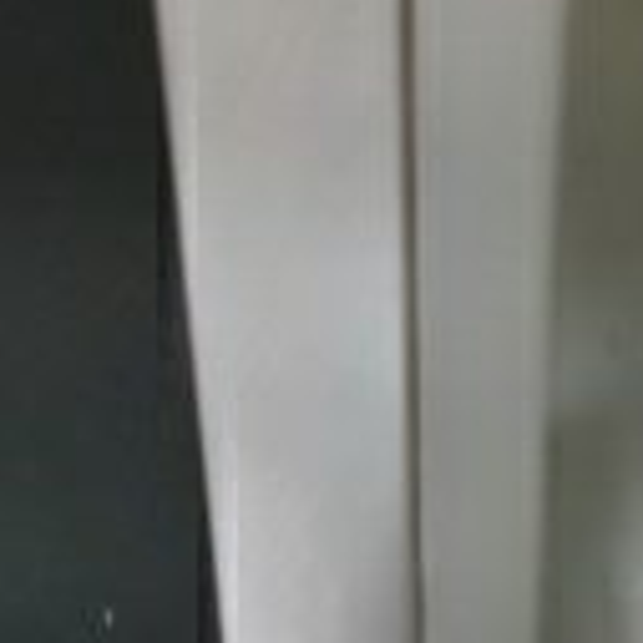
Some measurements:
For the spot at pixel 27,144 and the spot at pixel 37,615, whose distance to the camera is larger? spot at pixel 37,615
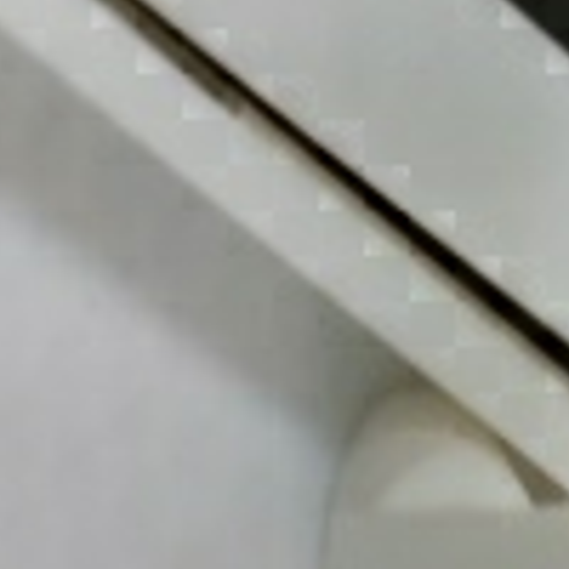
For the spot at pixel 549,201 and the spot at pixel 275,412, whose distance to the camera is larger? spot at pixel 275,412
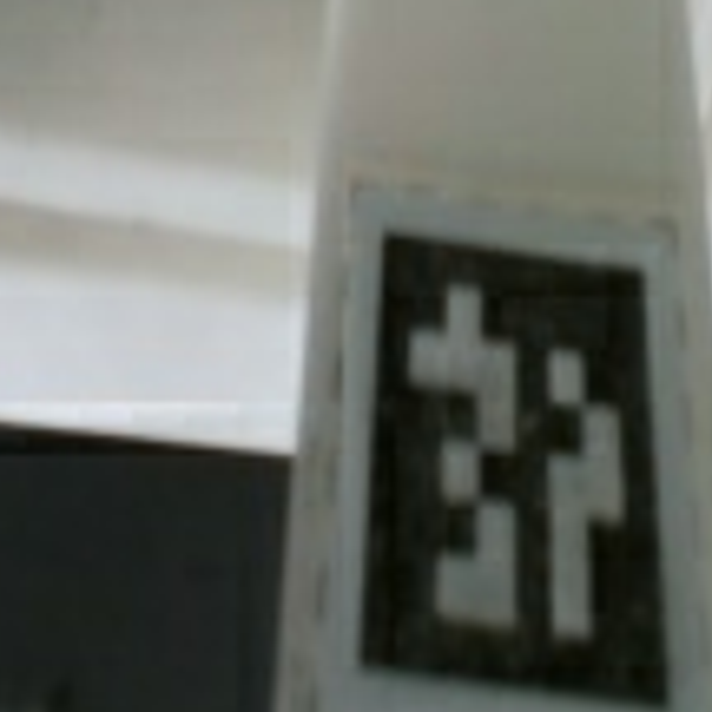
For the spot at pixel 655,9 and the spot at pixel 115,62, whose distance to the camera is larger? spot at pixel 115,62
